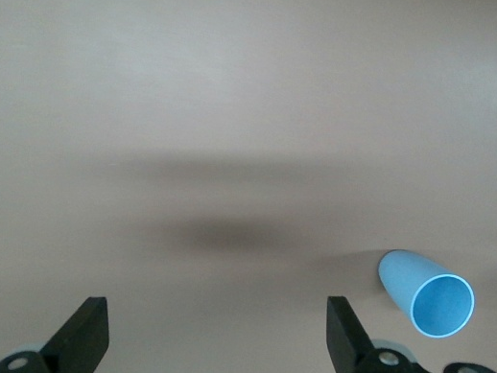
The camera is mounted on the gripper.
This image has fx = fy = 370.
- Checking alignment with the blue cup: does the arm go left or right? Return JSON.
- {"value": "right"}
- 500 mm forward along the gripper axis — would that still leave it short of the blue cup? Return JSON.
- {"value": false}
